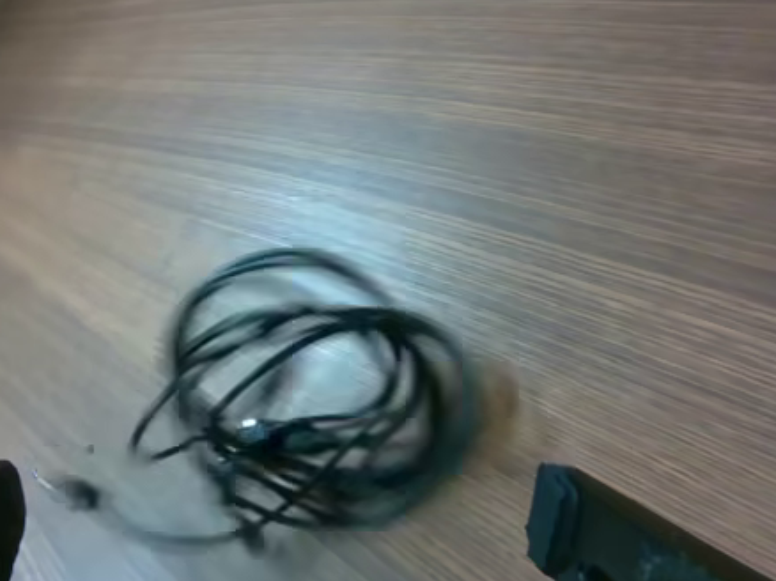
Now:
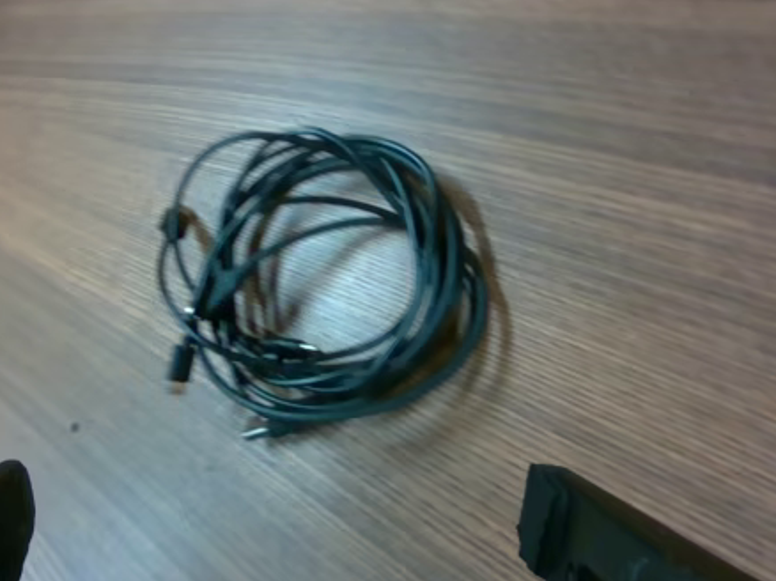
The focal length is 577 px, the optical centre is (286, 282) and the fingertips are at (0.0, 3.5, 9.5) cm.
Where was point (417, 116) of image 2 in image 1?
[400, 199]
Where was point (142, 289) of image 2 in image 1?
[160, 331]
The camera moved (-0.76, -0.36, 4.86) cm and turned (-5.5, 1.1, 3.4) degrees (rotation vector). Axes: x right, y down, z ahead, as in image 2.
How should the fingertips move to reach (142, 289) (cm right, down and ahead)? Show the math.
In image 1: (160, 331)
Lens distortion: small
Without the rotation = (160, 331) rotated by (5.5, -1.1, -3.4) degrees = (150, 283)
Disparity in x = 150 - 142 = 8 px, too small to triangulate
Depth ≈ 32.6 cm
Right of the camera = (x - centre x) × depth / focal length = (142 - 286) × 32.6 / 577 = -8.1 cm
Down from the camera = (y - centre y) × depth / focal length = (289 - 282) × 32.6 / 577 = 0.4 cm
Offset = (right, down, depth) - fingertips = (-8.1, 0.4, 32.6) - (0.0, 3.5, 9.5) = (-8.1, -3.1, 23.1) cm
If I closed now, would that point be between the fingertips? no
